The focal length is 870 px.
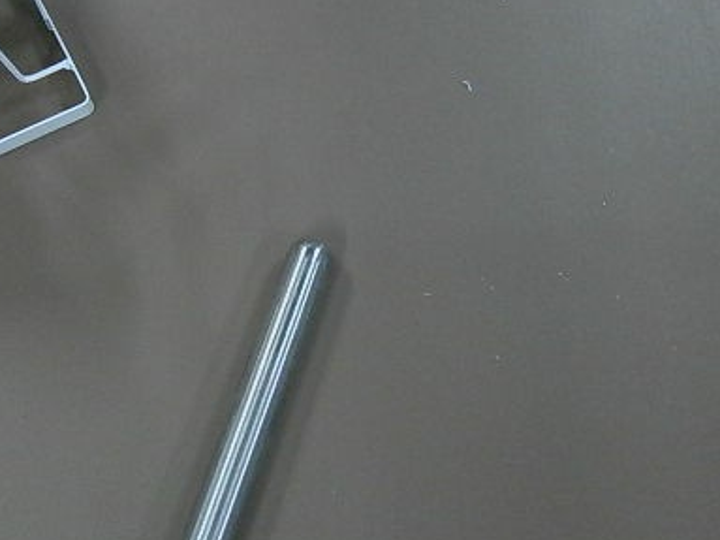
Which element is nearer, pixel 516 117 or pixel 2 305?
pixel 2 305

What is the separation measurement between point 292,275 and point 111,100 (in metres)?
0.14

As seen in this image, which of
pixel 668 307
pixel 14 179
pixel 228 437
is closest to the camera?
pixel 228 437

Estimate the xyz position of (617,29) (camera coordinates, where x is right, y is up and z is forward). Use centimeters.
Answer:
(15.3, 14.3, 51.9)

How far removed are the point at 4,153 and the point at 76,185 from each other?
0.04 meters

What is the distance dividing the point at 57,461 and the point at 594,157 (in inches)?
13.01

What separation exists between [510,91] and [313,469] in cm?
23.8

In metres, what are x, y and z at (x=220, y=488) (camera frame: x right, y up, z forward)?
(-0.066, -0.103, 0.419)

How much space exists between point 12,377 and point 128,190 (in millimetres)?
111

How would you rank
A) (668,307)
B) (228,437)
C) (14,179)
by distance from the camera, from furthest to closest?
(668,307)
(14,179)
(228,437)

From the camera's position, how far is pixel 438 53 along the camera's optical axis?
501mm

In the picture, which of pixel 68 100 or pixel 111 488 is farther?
pixel 68 100

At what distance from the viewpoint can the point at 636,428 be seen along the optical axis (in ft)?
1.54

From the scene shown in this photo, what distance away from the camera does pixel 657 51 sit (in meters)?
0.52

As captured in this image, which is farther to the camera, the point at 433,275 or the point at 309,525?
the point at 433,275

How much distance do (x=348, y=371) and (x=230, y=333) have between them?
0.211 ft

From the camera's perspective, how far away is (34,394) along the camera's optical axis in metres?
0.43

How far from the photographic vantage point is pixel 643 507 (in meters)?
0.46

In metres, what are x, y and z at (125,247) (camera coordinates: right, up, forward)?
(-0.123, 0.012, 0.455)

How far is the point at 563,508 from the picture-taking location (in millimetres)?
455

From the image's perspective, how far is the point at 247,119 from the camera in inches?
18.84

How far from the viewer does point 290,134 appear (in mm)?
480

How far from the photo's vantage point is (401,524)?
444mm
